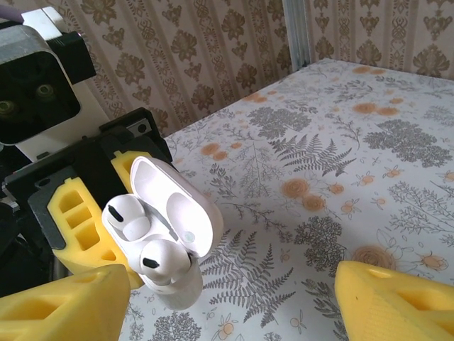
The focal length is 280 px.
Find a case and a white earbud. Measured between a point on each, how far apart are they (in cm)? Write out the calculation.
Case: at (185, 218), depth ≈ 11.1 cm
White earbud: at (123, 211), depth ≈ 11.9 cm
Offset across the image ≈ 2.8 cm
Depth offset = 11.9 - 11.1 = 0.8 cm
Distance = sqrt(offset across the image^2 + depth offset^2) = sqrt(2.8^2 + 0.8^2) = 2.9 cm
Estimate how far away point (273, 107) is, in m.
0.623
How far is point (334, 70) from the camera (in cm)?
68.2
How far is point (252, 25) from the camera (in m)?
0.729
